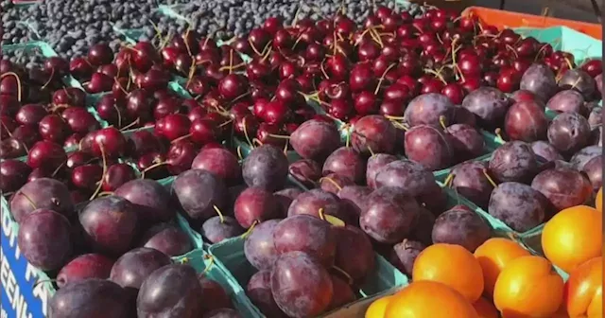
Compute the depth of the orange fruit near (450, 269) in camera coordinates. I need it in mm. Say it as you would aloud. Six hundred fifty-eight millimetres.
How far off is the cherry stem near (104, 171) from whoever took this picture? I need it in mm. Say it as you would aloud. Eight hundred sixteen millimetres.
For this image, determine the depth of pixel (88, 230). I need it in mm. Say it as you would aloud. Seven hundred thirty-two millimetres.
